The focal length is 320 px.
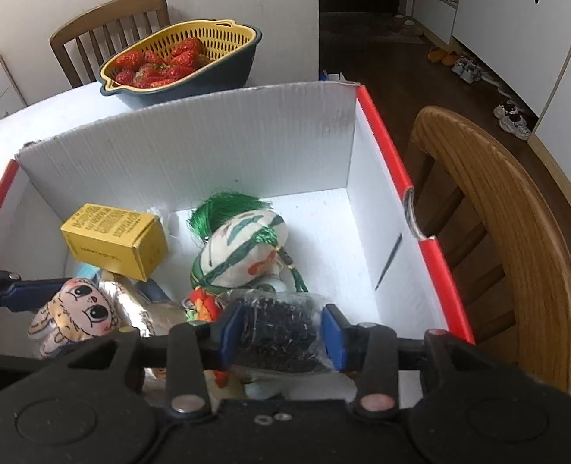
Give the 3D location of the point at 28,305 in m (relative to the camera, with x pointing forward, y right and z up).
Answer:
(0.138, -0.149, -0.042)

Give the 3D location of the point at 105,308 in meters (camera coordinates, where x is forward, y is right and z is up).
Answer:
(0.159, -0.103, -0.043)

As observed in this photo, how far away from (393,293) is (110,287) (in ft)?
0.57

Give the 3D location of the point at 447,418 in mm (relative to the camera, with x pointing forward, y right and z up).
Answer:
(48, 31, -35)

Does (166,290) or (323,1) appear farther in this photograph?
(323,1)

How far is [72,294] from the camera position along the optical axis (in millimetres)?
150

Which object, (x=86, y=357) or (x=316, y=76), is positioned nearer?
(x=86, y=357)

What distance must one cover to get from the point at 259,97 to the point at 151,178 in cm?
10.9

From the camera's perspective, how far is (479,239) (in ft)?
1.06

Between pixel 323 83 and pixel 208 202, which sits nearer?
pixel 323 83

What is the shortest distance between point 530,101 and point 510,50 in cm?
32.3

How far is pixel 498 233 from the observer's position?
0.27 meters

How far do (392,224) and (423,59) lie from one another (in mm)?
2278

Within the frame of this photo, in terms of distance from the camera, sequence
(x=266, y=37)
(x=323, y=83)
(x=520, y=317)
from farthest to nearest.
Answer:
1. (x=266, y=37)
2. (x=520, y=317)
3. (x=323, y=83)

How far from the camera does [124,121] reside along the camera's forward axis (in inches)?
7.55

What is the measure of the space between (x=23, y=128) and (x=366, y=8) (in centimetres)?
278.9

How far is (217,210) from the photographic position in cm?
24.5

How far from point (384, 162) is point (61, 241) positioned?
28.0cm

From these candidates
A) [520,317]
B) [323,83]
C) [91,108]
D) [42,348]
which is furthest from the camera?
[91,108]

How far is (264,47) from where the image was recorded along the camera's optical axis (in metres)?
1.09

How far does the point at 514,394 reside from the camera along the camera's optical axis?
0.05m

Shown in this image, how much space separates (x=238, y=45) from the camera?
0.35 meters

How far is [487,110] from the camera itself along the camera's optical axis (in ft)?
5.06
